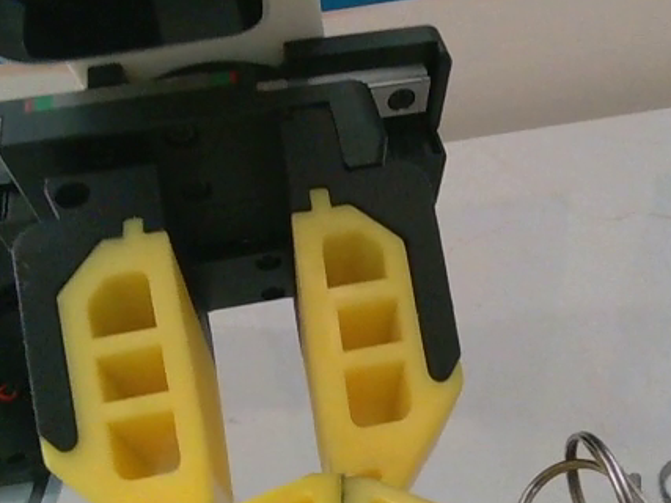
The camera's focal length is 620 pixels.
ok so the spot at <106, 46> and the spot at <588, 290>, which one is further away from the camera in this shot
The spot at <588, 290>
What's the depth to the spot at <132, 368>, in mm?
104 mm
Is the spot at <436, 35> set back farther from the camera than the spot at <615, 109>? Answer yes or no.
No
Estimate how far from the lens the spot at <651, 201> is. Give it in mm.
503 mm
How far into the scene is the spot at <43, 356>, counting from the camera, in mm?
100 mm
